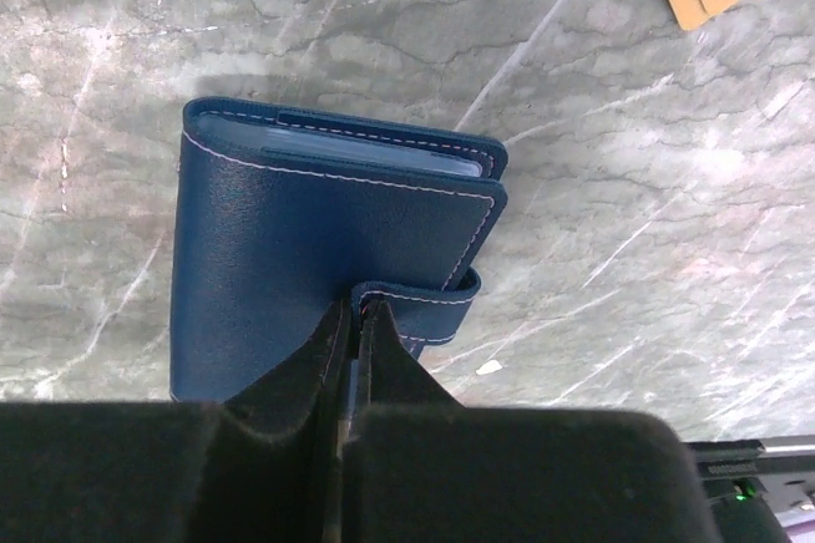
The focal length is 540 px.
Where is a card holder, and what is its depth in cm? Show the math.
Pixel: (308, 231)
Edges: (175, 247), (470, 267)
Size in pixels = √((470 − 175)² + (267 − 247)²) = 296 px
Physical size ≈ 7.4 cm
Distance from the camera = focal length × physical size ÷ size in pixels = 540 × 7.4 ÷ 296 = 13.5 cm
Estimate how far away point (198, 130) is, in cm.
11.0
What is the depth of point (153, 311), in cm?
16.0
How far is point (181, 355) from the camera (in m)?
0.150
